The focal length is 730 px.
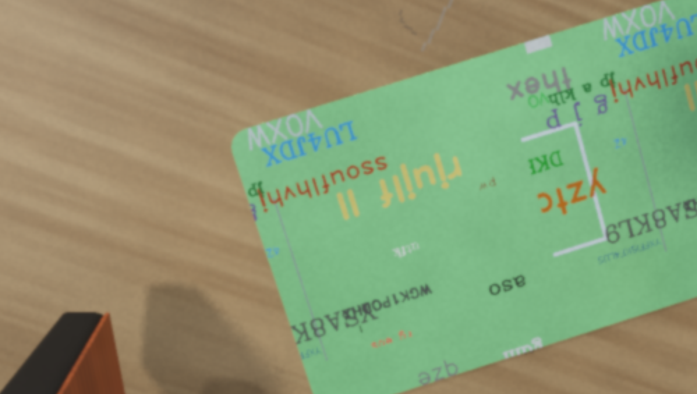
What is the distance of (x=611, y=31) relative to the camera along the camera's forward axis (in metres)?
0.124

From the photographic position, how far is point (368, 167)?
0.127 metres

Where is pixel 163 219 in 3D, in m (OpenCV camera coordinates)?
(-0.032, 0.004, 0.129)

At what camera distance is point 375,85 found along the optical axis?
12.6 centimetres

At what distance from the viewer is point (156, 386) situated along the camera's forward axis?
0.440 feet

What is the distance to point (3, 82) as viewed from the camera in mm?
123

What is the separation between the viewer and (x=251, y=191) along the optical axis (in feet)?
0.418

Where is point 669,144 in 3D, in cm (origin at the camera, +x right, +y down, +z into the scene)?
(5.7, -0.9, 12.8)

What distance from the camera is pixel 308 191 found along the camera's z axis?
12.8 cm

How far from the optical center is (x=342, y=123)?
126 millimetres
